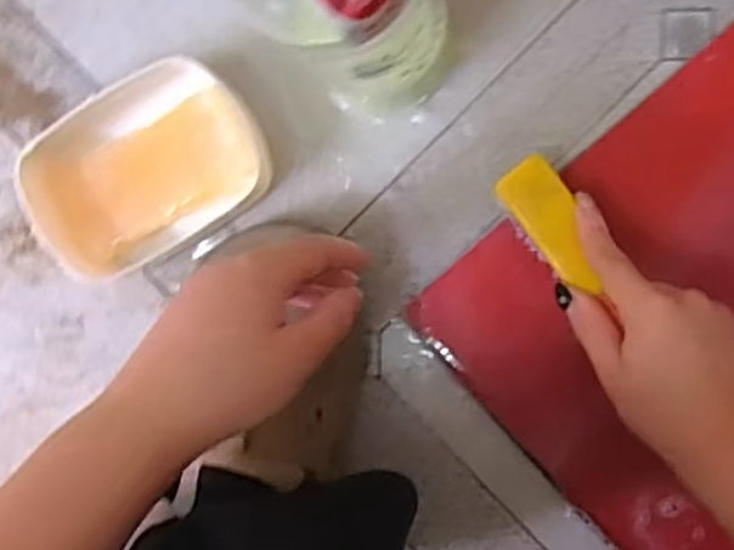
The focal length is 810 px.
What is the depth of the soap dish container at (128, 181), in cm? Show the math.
Edge pixels: (33, 233), (250, 109)
Actual span ≈ 13.3 cm
Span in the image = √((250 - 33)² + (233 - 109)²) = 250 px
Distance = focal length · actual span / span in the image = 810 · 13.3 / 250 = 43.1 cm
